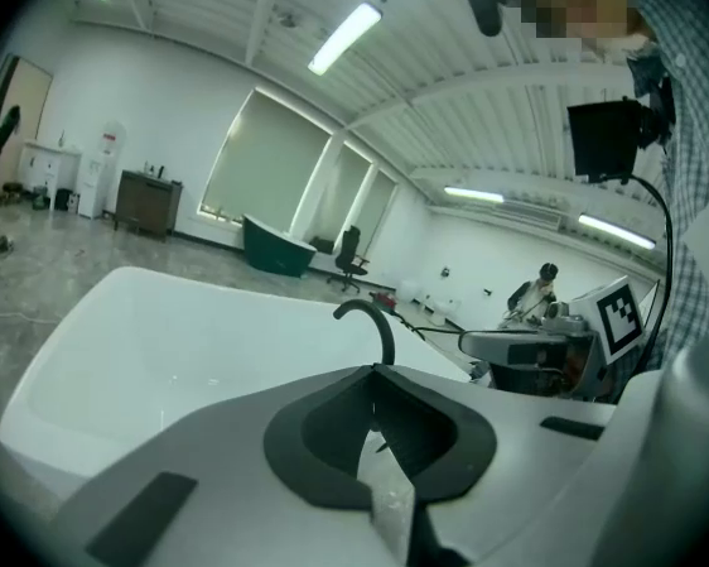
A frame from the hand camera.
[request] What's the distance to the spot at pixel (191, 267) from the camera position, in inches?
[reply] approx. 75.4 inches
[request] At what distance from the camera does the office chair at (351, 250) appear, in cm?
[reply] approx. 377.5 centimetres
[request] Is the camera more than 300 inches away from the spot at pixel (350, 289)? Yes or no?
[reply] no
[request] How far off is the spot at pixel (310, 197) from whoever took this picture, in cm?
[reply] approx. 338.8 centimetres
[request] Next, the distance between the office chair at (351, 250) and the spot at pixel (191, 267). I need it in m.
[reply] approx. 2.703 metres
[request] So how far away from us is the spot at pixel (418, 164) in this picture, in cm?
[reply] approx. 351.9 centimetres
